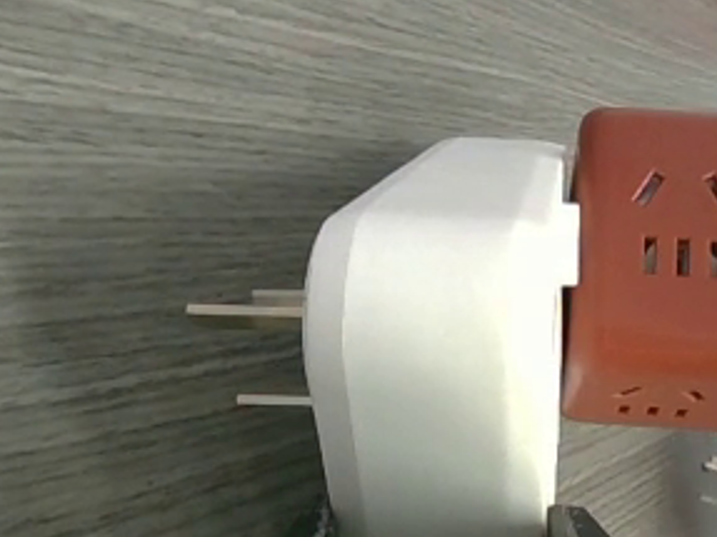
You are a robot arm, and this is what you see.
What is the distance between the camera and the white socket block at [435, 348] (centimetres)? Measured from the camera, the white socket block at [435, 348] is 12.5 cm away.
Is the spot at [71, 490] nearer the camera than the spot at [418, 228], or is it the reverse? Of the spot at [71, 490] and the spot at [418, 228], the lower depth value goes to the spot at [418, 228].
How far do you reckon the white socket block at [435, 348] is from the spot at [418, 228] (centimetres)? The segment joining the white socket block at [435, 348] and the spot at [418, 228] has a length of 1.6 cm.
